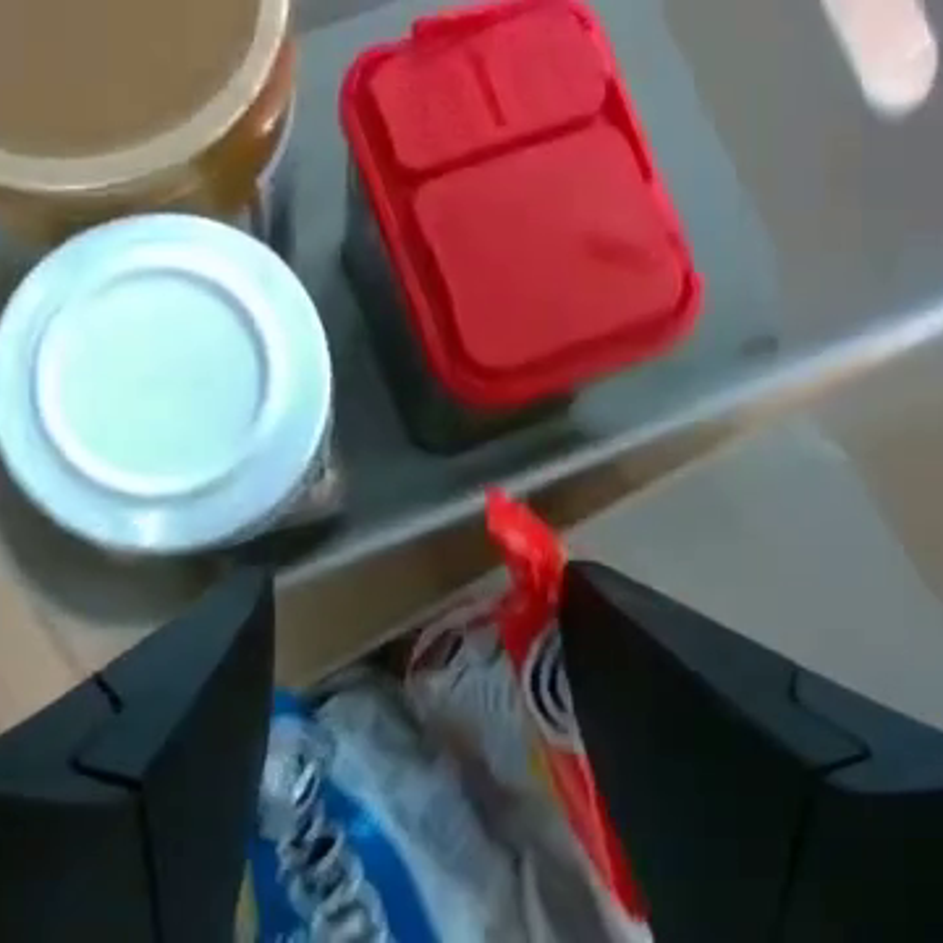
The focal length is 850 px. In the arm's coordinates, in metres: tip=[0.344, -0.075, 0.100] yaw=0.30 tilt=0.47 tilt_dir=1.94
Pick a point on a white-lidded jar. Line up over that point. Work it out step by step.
White-lidded jar: at (163, 381)
Where the gripper would land: (408, 584)
Gap right in the picture ≈ -0.034 m
Gap up in the picture ≈ 0.028 m
Picture right, in the arm's axes = (cos(yaw), sin(yaw)) = (cos(0.30), sin(0.30)) = (0.955, 0.296)
Picture up, in the arm's axes = (-sin(yaw), cos(yaw)) = (-0.296, 0.955)
Move = gap right * picture right + gap up * picture up = -0.034 * (0.955, 0.296) + 0.028 * (-0.296, 0.955) = (-0.041, 0.017) m
New position = tip + move = (0.344, -0.075) + (-0.041, 0.017) = (0.303, -0.058) m
Distance to move = sqrt((-0.041)^2 + 0.017^2) = 0.044 m
Lined up before the move (within 0.02 m)? 0.044 >= 0.02, so no
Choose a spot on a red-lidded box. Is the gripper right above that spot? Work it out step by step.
Red-lidded box: at (517, 195)
Where the gripper would land: (408, 584)
Gap right in the picture ≈ 0.015 m
Gap up in the picture ≈ 0.065 m
Picture right, in the arm's axes = (cos(yaw), sin(yaw)) = (cos(0.30), sin(0.30)) = (0.955, 0.296)
Picture up, in the arm's axes = (-sin(yaw), cos(yaw)) = (-0.296, 0.955)
Move = gap right * picture right + gap up * picture up = 0.015 * (0.955, 0.296) + 0.065 * (-0.296, 0.955) = (-0.005, 0.067) m
New position = tip + move = (0.344, -0.075) + (-0.005, 0.067) = (0.339, -0.008) m
Distance to move = sqrt((-0.005)^2 + 0.067^2) = 0.067 m
Lined up (within 0.02 m)? 0.067 >= 0.02, so no
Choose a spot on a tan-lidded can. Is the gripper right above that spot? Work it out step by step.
Tan-lidded can: at (74, 82)
Where the gripper would land: (408, 584)
Gap right in the picture ≈ -0.046 m
Gap up in the picture ≈ 0.067 m
Picture right, in the arm's axes = (cos(yaw), sin(yaw)) = (cos(0.30), sin(0.30)) = (0.955, 0.296)
Picture up, in the arm's axes = (-sin(yaw), cos(yaw)) = (-0.296, 0.955)
Move = gap right * picture right + gap up * picture up = -0.046 * (0.955, 0.296) + 0.067 * (-0.296, 0.955) = (-0.064, 0.050) m
New position = tip + move = (0.344, -0.075) + (-0.064, 0.050) = (0.280, -0.025) m
Distance to move = sqrt((-0.064)^2 + 0.050^2) = 0.081 m
Lined up (within 0.02 m)? 0.081 >= 0.02, so no
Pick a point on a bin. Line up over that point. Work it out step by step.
Bin: at (936, 158)
Where the gripper would land: (408, 584)
Gap right in the picture ≈ 0.101 m
Gap up in the picture ≈ 0.084 m
Picture right, in the arm's axes = (cos(yaw), sin(yaw)) = (cos(0.30), sin(0.30)) = (0.955, 0.296)
Picture up, in the arm's axes = (-sin(yaw), cos(yaw)) = (-0.296, 0.955)
Move = gap right * picture right + gap up * picture up = 0.101 * (0.955, 0.296) + 0.084 * (-0.296, 0.955) = (0.072, 0.110) m
New position = tip + move = (0.344, -0.075) + (0.072, 0.110) = (0.416, 0.035) m
Distance to move = sqrt(0.072^2 + 0.110^2) = 0.131 m
Lined up before the move (within 0.02 m)? 0.131 >= 0.02, so no
